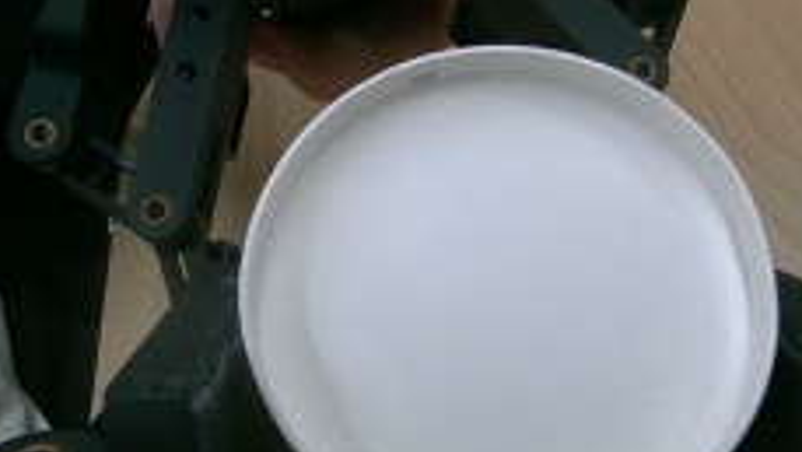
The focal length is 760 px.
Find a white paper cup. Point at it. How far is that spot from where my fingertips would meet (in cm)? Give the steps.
Where the fingertips would meet: at (489, 317), depth ≈ 11.2 cm
White paper cup: at (509, 282), depth ≈ 8.0 cm
Forward = object depth − fingertip depth = 8.0 − 11.2 = -3.2 cm
Right of the fingertips ≈ 0.0 cm
Down from the fingertips ≈ -0.6 cm
Distance = √(forward² + right² + down²) = √((-3.2)² + 0.0² + (-0.6)²) = 3.3 cm
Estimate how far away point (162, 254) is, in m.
0.127
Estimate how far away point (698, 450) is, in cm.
7.5
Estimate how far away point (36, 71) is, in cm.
12.4
